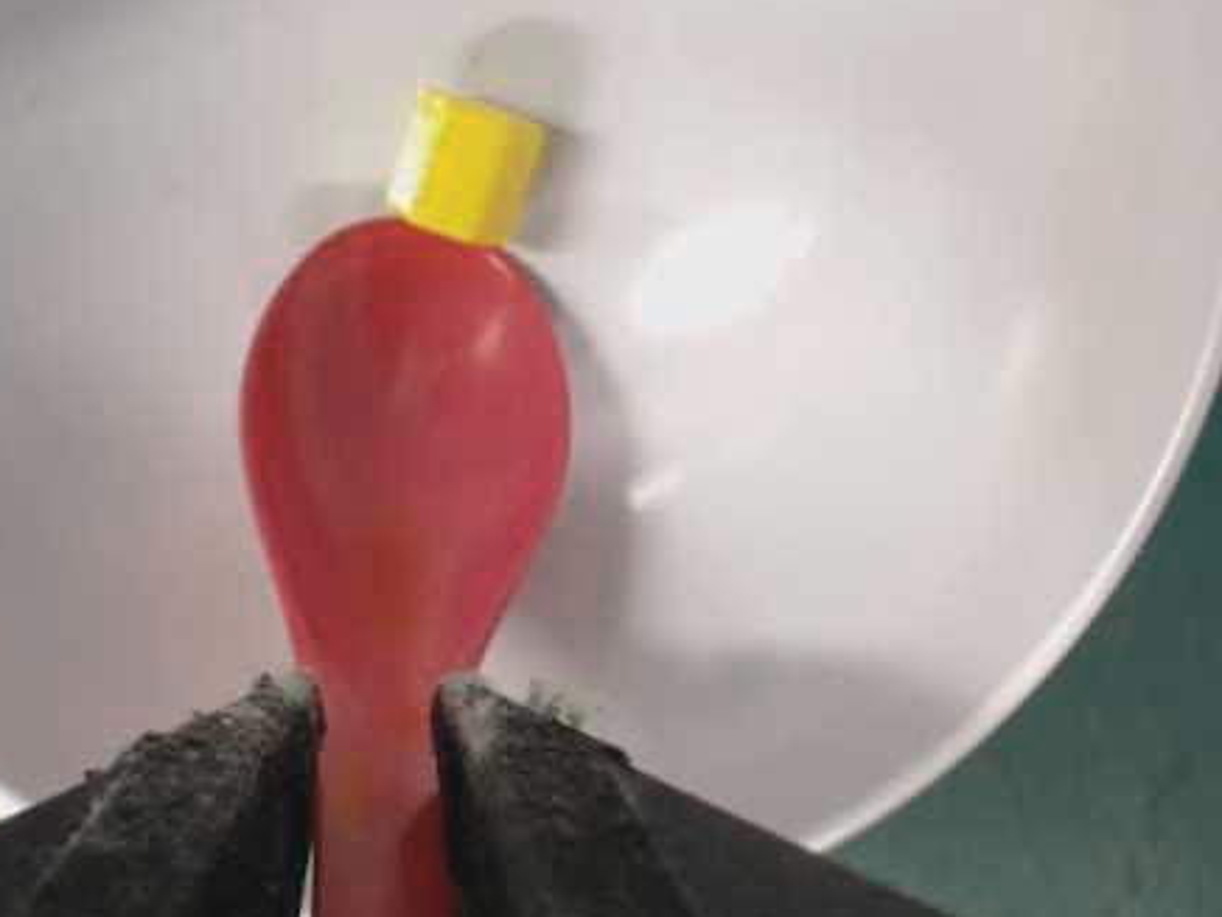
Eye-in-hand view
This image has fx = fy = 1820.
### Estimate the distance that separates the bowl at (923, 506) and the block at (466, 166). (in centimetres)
Approximately 6.2 cm

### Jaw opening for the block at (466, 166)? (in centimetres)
Approximately 1.6 cm

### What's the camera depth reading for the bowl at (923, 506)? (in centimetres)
Approximately 19.3 cm

